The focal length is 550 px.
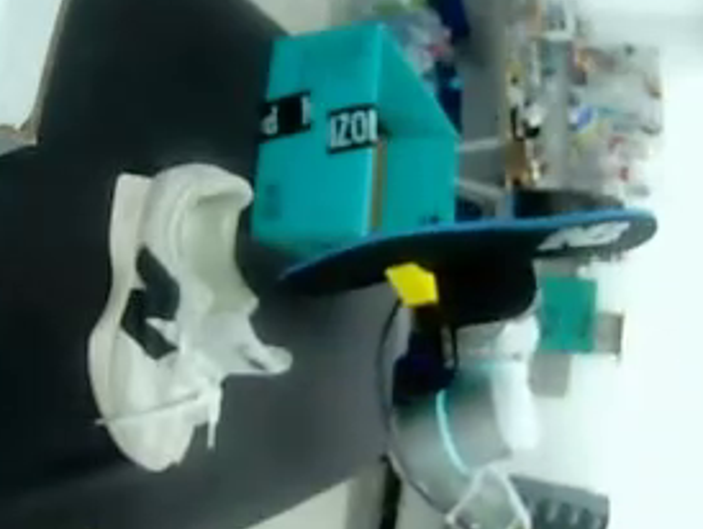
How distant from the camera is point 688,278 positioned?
2.832m

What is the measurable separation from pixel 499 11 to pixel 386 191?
9.288 ft

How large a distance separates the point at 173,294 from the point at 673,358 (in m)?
3.157

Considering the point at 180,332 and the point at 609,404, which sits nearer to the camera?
the point at 180,332

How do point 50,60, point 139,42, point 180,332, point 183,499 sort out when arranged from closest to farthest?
1. point 50,60
2. point 180,332
3. point 139,42
4. point 183,499

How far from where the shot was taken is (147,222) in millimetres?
450

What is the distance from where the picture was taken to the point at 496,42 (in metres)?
3.227

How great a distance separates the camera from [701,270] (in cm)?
281.2

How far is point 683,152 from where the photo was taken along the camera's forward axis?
9.724 feet

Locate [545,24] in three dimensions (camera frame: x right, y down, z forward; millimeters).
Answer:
(1307, -1645, 3243)

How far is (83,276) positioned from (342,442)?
65.5 centimetres

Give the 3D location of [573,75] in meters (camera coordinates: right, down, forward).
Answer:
(1.470, -1.284, 3.243)

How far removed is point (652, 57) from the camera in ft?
10.175

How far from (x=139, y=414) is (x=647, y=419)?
311.5 cm

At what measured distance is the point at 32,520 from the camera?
1.218ft

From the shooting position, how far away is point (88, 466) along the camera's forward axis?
0.437 meters

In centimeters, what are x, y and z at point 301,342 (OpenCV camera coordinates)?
(-7.5, 11.7, 80.5)

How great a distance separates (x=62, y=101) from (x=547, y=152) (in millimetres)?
3221

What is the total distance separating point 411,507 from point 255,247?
9.818 feet

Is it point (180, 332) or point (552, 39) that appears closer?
point (180, 332)

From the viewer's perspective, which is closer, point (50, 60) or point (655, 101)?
point (50, 60)

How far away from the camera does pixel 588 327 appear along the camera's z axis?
271.7 centimetres

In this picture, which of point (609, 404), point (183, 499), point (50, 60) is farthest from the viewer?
point (609, 404)
